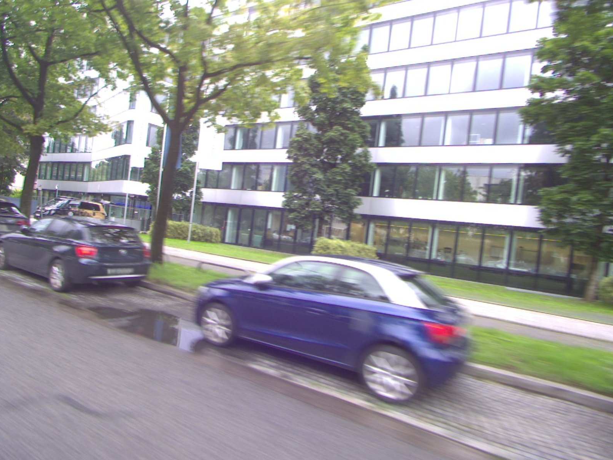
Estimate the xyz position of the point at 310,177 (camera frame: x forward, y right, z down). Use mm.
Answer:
(22660, 214, -3003)

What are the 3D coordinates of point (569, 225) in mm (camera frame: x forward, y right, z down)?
(16677, 11173, -174)

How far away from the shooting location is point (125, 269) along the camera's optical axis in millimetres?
7399

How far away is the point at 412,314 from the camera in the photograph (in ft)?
13.0

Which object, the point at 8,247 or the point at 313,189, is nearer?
the point at 8,247

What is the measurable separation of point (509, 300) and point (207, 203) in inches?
1021

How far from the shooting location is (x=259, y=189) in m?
30.6

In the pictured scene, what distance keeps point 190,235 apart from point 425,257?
1665 cm

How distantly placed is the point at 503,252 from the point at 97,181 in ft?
126

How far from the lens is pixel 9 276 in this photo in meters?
7.96

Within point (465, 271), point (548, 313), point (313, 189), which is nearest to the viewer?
point (548, 313)

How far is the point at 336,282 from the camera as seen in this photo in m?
4.43

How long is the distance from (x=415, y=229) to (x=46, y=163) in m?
46.1

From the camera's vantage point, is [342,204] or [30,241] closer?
[30,241]

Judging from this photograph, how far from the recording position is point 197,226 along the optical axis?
28.5m

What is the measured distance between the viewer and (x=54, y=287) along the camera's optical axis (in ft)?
22.8

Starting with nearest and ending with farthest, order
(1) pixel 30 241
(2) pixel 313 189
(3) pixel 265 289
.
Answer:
1. (3) pixel 265 289
2. (1) pixel 30 241
3. (2) pixel 313 189

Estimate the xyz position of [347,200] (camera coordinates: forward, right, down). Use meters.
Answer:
(21.33, 2.28, -1.60)

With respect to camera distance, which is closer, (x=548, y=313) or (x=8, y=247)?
(x=8, y=247)

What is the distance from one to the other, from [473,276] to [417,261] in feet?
10.8

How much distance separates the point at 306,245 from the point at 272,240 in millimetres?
3169

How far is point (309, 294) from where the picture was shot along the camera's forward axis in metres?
4.57

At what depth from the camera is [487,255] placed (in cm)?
2237
